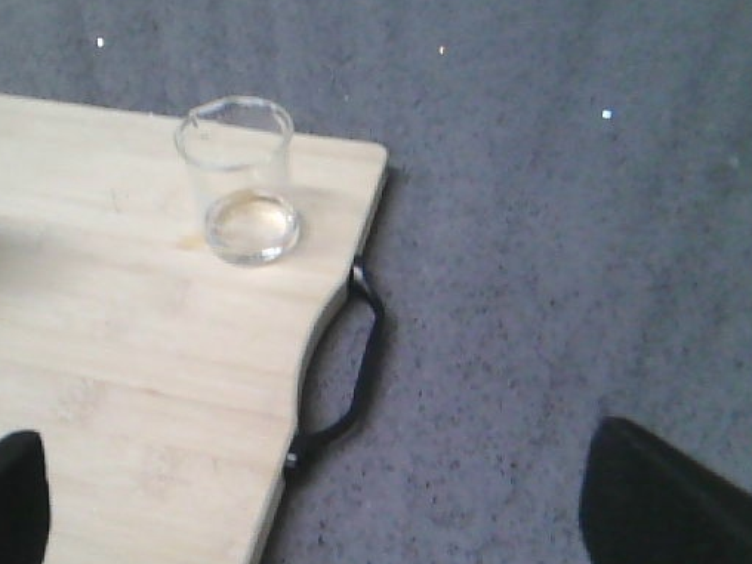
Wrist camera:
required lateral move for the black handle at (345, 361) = right
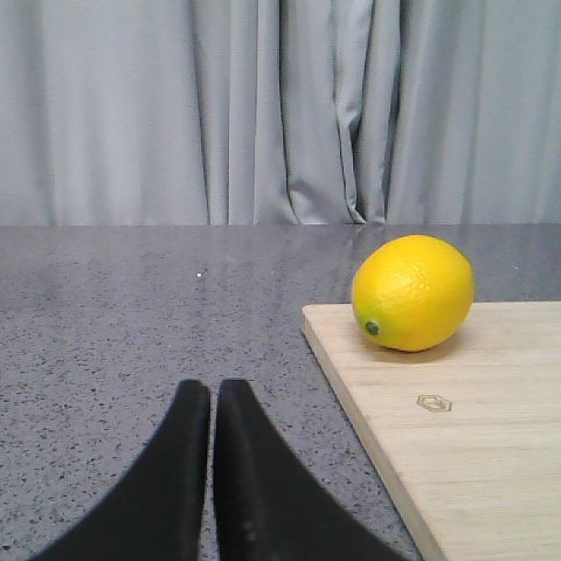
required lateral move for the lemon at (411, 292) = right
